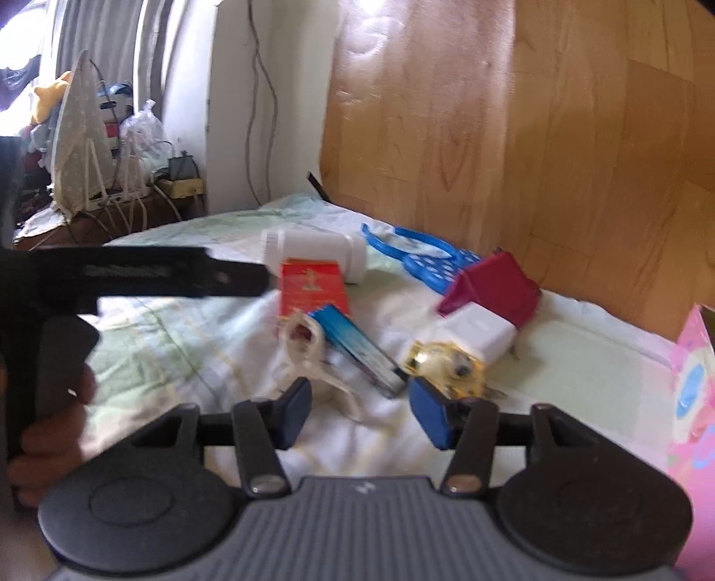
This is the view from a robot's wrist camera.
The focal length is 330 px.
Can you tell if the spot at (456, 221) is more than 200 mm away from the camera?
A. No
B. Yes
B
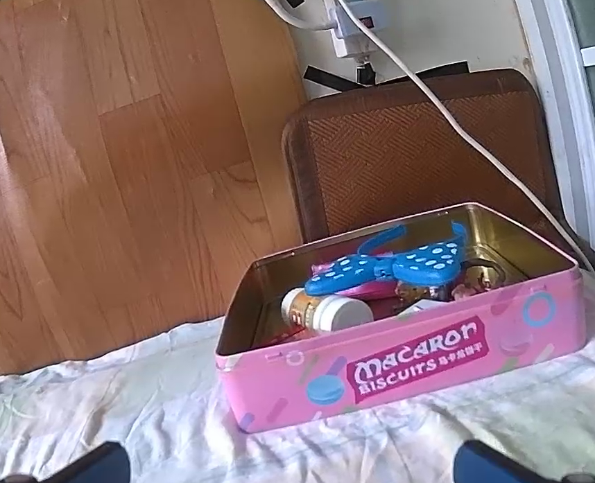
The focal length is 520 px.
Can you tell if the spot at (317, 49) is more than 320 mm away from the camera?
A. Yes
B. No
A
